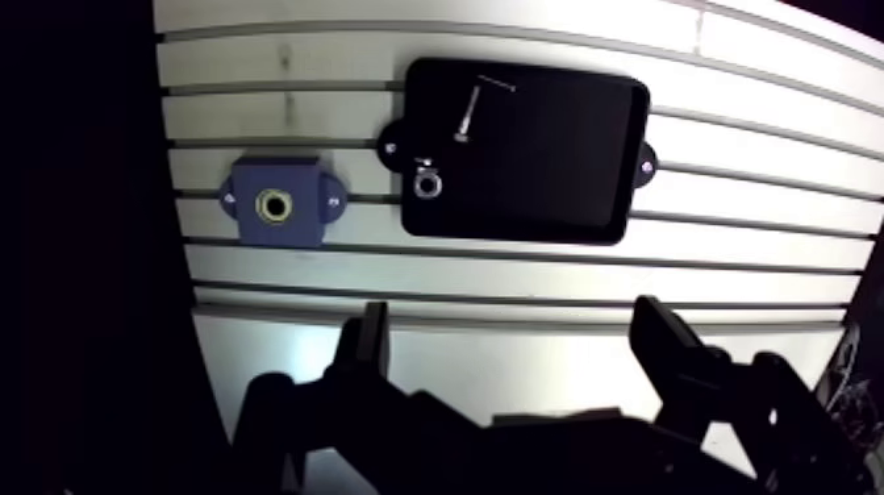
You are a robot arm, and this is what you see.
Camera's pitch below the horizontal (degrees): 62
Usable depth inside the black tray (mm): 11
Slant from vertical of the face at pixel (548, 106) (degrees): 89
